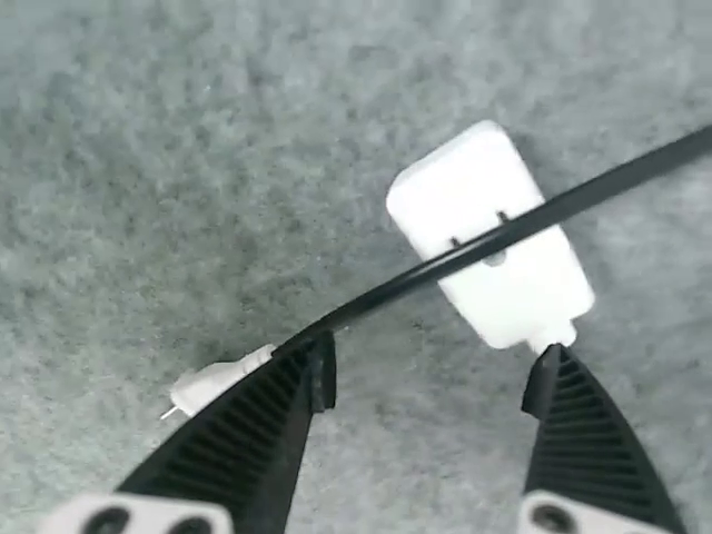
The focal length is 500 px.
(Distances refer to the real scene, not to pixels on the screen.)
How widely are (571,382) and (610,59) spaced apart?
0.245ft

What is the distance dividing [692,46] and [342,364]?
12.5 centimetres

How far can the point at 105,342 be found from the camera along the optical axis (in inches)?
6.66

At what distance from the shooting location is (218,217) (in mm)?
145

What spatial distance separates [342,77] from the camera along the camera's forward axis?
0.126 m

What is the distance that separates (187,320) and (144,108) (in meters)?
0.065

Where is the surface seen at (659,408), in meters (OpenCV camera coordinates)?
(0.089, 0.043, 0.153)

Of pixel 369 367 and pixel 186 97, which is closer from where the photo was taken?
pixel 186 97

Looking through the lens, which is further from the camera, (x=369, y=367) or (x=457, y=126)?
(x=369, y=367)

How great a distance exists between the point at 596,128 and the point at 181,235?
4.60 inches

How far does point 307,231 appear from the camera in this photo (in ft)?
0.472

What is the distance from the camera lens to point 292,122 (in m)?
0.132

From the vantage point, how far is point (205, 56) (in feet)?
0.418

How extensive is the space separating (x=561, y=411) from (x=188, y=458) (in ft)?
0.231

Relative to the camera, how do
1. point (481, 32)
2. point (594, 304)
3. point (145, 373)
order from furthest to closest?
point (145, 373)
point (594, 304)
point (481, 32)

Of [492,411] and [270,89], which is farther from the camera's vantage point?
[492,411]

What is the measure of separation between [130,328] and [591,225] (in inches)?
5.68

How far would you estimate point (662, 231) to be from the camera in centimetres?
13.1

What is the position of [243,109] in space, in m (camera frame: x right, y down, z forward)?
(-0.033, -0.041, 0.132)

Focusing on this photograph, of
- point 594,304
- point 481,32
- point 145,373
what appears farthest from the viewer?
point 145,373

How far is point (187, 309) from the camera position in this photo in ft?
0.525

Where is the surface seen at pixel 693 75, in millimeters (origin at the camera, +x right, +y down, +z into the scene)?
(76, -45, 116)

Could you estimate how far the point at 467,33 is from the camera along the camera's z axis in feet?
0.388
